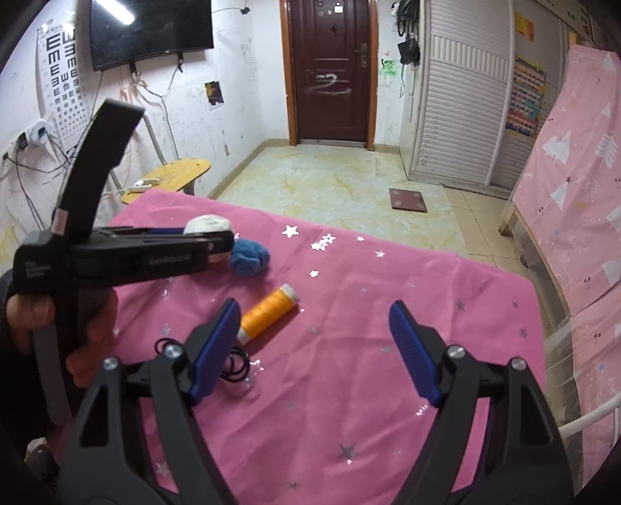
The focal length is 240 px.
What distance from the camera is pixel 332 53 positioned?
5.753ft

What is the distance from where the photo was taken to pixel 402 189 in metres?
1.73

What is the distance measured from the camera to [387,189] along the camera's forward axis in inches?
68.41

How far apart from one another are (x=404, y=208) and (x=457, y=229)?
399mm

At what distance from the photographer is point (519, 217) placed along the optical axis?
3.590ft

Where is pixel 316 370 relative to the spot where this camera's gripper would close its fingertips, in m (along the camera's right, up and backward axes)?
(0.000, -0.048, -0.017)

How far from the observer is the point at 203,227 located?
201mm

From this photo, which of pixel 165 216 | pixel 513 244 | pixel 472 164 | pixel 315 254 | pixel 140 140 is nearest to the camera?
pixel 315 254

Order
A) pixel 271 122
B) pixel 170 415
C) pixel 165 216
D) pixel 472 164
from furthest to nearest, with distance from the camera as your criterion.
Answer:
1. pixel 271 122
2. pixel 472 164
3. pixel 165 216
4. pixel 170 415

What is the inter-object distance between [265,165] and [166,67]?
134.2 centimetres

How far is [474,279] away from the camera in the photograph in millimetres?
188

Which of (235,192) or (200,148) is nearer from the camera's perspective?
(200,148)

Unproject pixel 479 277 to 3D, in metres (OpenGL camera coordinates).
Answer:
(0.158, -0.032, -0.188)

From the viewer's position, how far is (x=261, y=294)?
193 mm

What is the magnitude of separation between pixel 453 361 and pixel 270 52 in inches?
102.90

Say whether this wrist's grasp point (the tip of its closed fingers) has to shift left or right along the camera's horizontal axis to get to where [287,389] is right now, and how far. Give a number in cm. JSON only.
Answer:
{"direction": "left", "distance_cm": 1.9}

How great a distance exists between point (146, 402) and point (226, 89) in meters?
2.06

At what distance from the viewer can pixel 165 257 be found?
0.367 ft

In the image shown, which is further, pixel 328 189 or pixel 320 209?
pixel 328 189

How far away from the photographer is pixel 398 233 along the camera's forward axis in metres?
1.39

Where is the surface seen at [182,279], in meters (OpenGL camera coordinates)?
(-0.128, -0.033, -0.205)

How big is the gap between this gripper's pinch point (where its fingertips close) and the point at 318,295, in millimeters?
63

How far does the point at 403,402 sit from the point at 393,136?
8.225ft

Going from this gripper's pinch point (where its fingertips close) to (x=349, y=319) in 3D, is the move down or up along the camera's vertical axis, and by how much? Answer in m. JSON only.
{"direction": "down", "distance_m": 0.020}

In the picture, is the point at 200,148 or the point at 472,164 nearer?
the point at 200,148

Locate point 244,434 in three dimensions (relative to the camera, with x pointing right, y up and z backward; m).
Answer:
(-0.044, -0.120, -0.111)

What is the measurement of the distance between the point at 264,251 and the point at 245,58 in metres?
2.32
